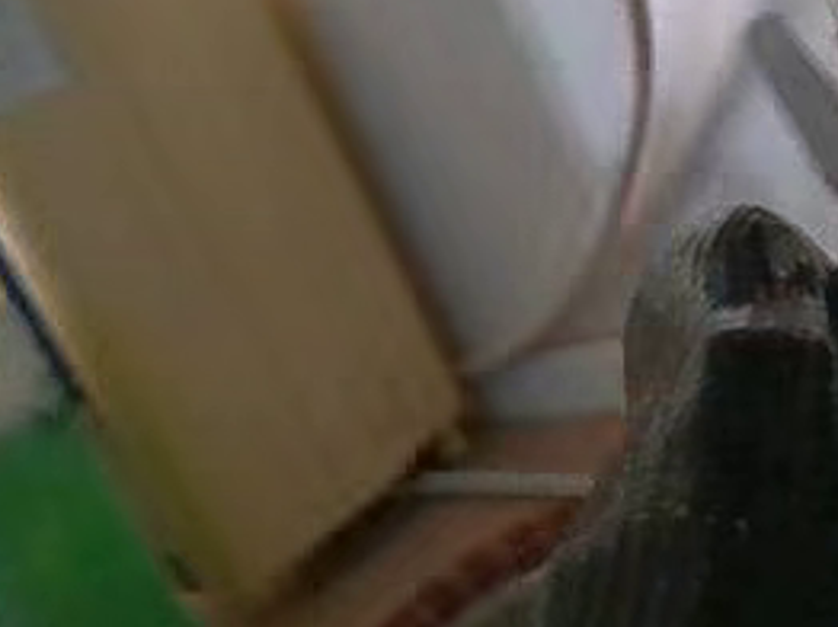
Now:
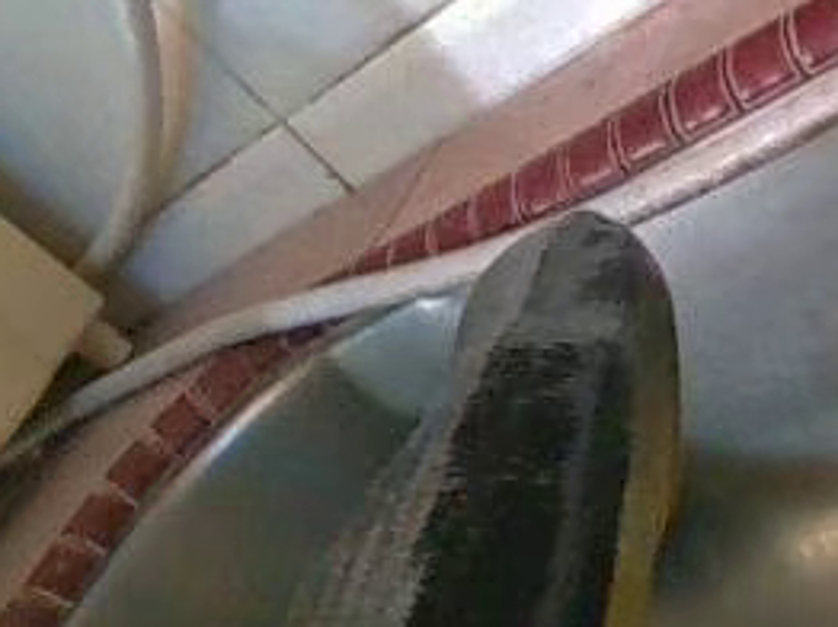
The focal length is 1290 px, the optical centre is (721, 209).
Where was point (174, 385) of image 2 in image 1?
[526, 507]
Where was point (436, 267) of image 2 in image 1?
hidden
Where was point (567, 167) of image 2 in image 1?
out of view
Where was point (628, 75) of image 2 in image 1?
out of view
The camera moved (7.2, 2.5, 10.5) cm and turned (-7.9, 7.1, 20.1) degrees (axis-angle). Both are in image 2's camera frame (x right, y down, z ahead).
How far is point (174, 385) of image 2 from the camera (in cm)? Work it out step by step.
Match in image 1: (526, 507)
Lens distortion: small
Without the rotation = (526, 507) rotated by (7.9, -7.1, -20.1) degrees = (453, 408)
Parallax in x = 453 - 174 = 279 px
Pixels from centre = 453 - 721 = -268 px
Depth = (focal length · move right - pixels from centre · move ahead) / parallax = (1290 · 7.2 - (-268) · 10.5) / 279 = (9288 - (-2814)) / 279 = 12102 / 279 = 43.4 cm
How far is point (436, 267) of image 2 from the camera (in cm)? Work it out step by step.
Match in image 1: hidden, so can't triangulate
Estimated depth ≈ 36.1 cm
